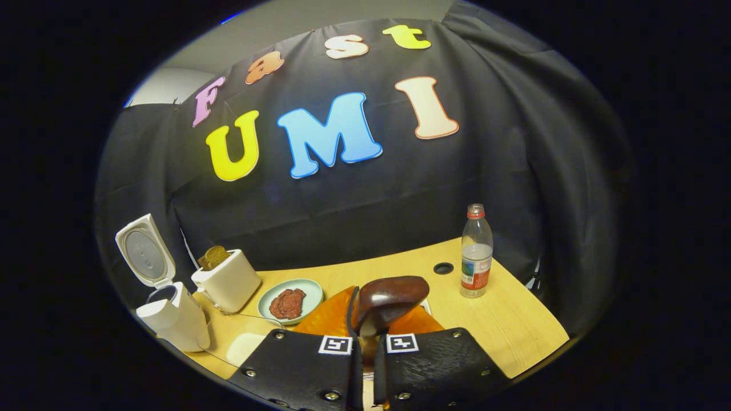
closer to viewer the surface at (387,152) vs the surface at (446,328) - the surface at (446,328)
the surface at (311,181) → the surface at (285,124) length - 0.28 meters
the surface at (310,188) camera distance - 0.61 meters
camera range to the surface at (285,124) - 0.57 meters
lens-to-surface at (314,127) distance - 0.57 meters
